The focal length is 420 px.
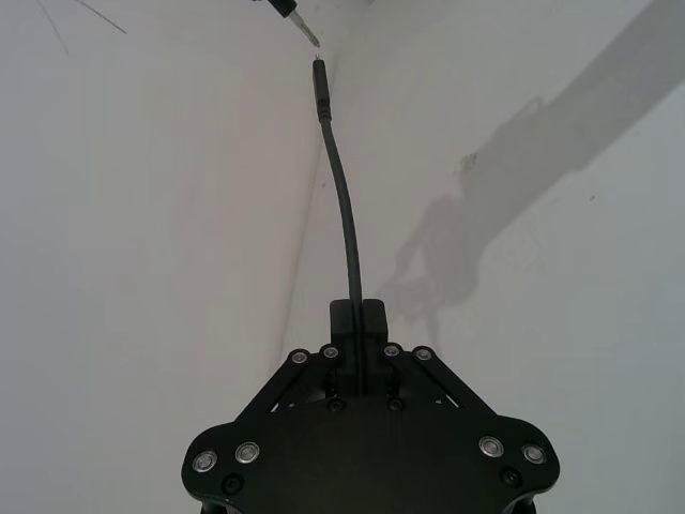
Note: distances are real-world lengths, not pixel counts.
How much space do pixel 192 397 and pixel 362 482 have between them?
46.2 cm

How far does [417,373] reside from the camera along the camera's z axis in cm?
14.7

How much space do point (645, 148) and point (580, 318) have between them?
0.402ft

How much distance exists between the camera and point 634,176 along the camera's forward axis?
0.913 feet

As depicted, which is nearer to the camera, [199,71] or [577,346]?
[577,346]

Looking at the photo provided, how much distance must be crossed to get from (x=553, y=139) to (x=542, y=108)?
0.042 metres

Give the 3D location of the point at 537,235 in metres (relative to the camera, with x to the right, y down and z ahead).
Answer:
(0.152, -0.018, 0.324)

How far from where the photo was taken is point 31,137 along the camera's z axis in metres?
0.523

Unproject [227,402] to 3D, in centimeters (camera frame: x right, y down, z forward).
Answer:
(-14.5, 18.2, 53.3)

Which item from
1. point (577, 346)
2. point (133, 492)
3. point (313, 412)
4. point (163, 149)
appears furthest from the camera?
point (163, 149)

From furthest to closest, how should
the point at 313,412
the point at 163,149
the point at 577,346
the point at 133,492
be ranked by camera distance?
the point at 163,149 > the point at 133,492 > the point at 577,346 > the point at 313,412

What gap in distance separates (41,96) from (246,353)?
1.413 feet

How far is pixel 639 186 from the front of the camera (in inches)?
10.72

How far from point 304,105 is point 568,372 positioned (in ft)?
2.373

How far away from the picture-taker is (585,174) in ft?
1.012

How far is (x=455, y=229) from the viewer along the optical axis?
407 mm

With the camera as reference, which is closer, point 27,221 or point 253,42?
point 27,221

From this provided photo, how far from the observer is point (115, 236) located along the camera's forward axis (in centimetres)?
53.6

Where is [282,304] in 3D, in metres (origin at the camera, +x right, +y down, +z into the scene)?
(-0.092, 0.071, 0.654)

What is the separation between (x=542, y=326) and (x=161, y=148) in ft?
1.890

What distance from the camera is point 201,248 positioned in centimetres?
61.0

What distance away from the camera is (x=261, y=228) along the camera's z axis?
27.45 inches

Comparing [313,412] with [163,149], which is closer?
[313,412]
